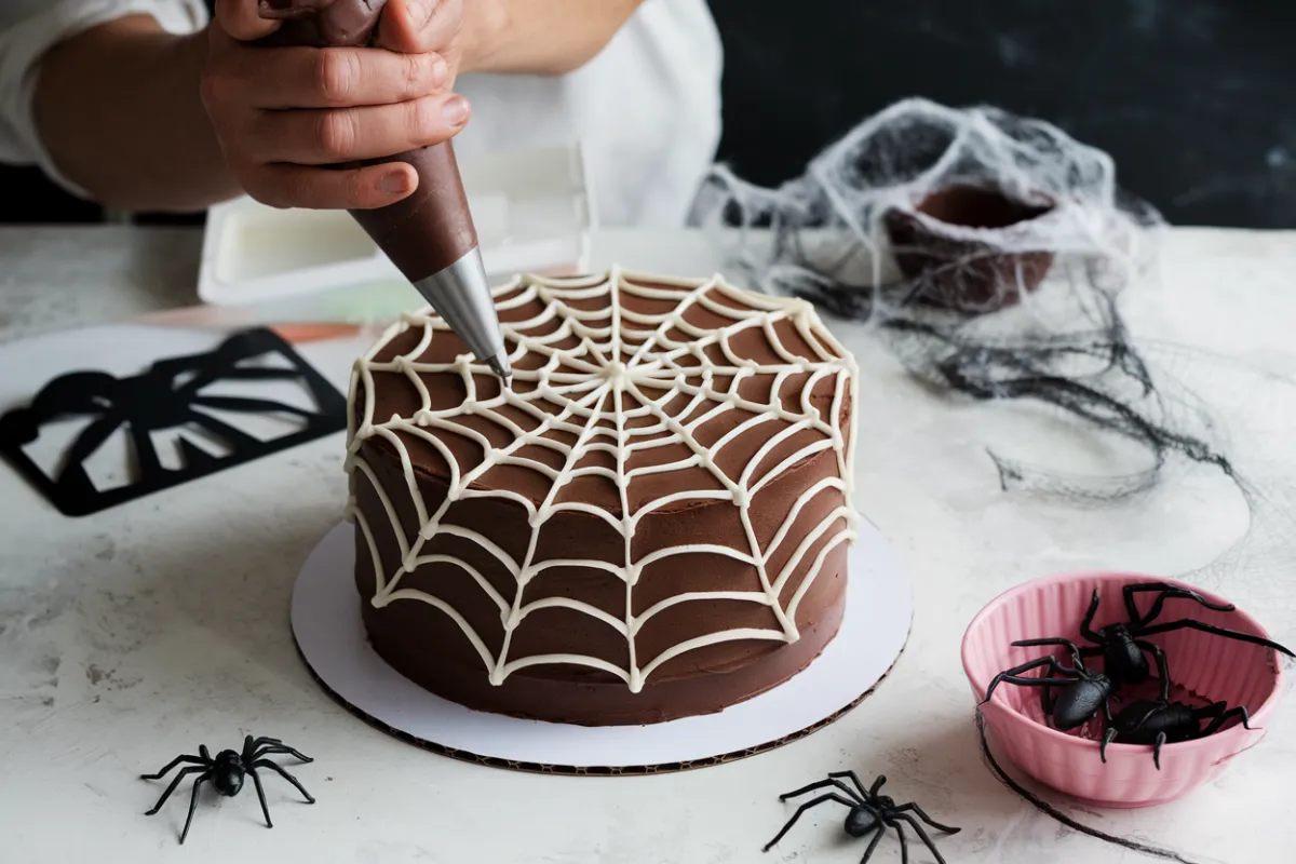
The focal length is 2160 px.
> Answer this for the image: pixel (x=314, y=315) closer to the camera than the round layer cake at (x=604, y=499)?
no
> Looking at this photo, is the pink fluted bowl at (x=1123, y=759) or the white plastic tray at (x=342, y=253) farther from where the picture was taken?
the white plastic tray
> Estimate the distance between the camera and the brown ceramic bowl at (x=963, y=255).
113.5 cm
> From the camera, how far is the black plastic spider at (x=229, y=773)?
80.5 cm
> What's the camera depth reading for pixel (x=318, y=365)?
111.3 cm
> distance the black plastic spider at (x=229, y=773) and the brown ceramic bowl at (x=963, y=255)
51.1 cm
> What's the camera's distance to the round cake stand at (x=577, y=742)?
83.2 cm
